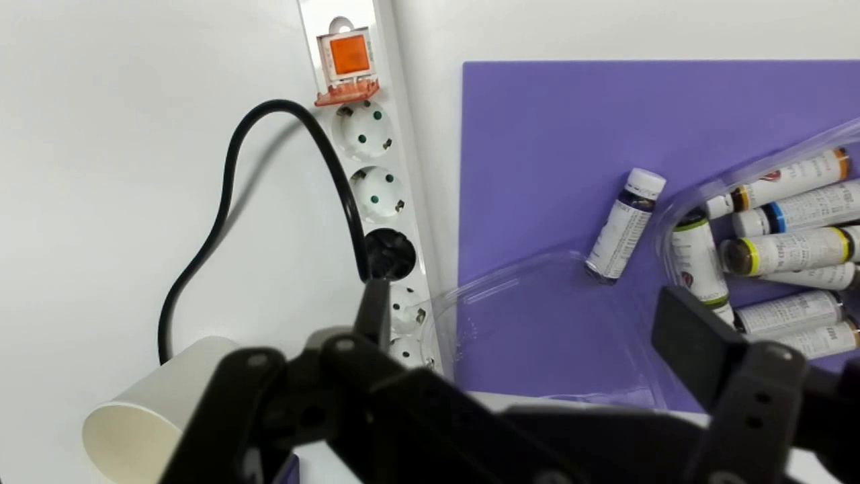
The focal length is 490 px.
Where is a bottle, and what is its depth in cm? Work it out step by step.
Position in the image: (631, 212)
Endpoints: (597, 278), (651, 172)
Apparent size = √((651 − 597)² + (278 − 172)²) = 119 px
Physical size ≈ 7.7 cm
Distance = focal length × physical size / apparent size = 490 × 7.7 / 119 = 31.7 cm
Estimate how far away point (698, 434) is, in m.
0.089
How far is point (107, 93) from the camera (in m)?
0.365
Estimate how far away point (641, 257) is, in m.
0.346
